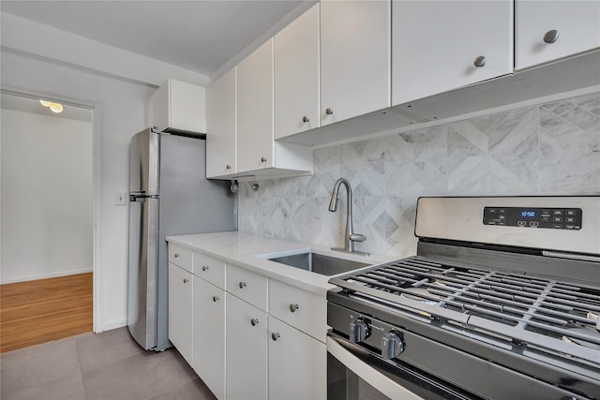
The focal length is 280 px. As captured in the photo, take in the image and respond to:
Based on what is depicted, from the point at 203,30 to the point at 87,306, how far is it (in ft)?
10.1

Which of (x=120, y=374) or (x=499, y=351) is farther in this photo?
(x=120, y=374)

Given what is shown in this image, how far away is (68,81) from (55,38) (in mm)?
313

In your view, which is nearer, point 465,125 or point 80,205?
point 465,125

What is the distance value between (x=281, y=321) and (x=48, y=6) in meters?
2.59

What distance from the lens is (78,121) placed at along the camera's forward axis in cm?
437

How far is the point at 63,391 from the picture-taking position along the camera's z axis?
67.8 inches

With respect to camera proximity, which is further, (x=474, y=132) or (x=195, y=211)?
(x=195, y=211)

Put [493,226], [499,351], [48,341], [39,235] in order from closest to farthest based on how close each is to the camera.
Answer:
[499,351], [493,226], [48,341], [39,235]

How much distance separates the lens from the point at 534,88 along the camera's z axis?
89 centimetres

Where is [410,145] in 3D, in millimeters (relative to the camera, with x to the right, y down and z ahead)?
(517, -255, 1329)

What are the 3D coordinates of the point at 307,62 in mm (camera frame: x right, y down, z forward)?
(34, -673, 1381)

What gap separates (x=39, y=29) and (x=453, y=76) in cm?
289

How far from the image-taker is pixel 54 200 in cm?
421

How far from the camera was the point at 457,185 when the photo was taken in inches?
45.9

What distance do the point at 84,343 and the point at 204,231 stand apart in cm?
130

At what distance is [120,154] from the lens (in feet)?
8.52

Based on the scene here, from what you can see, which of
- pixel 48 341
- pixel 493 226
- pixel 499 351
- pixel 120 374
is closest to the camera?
pixel 499 351

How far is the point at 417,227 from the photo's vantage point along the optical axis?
1.19 metres

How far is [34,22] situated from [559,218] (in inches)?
132

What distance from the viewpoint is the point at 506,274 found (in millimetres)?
917

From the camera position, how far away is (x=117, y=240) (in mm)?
2598

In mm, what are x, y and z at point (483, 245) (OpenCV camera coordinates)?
(653, 164, 1008)
